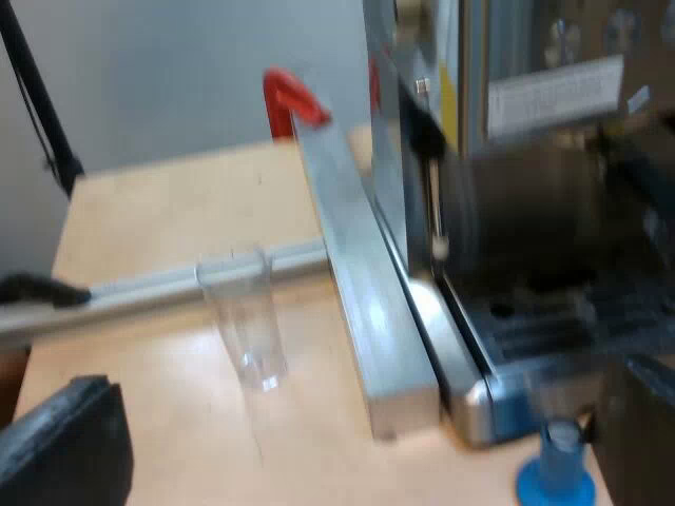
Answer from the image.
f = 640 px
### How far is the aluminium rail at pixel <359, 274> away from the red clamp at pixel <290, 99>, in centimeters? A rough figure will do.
32

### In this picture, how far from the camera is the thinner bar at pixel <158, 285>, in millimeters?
603

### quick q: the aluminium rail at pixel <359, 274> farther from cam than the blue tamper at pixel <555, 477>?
Yep.

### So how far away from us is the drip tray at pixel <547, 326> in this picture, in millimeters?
464

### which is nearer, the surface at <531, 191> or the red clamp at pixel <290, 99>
surface at <531, 191>

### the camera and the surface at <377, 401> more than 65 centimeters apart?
Nope.

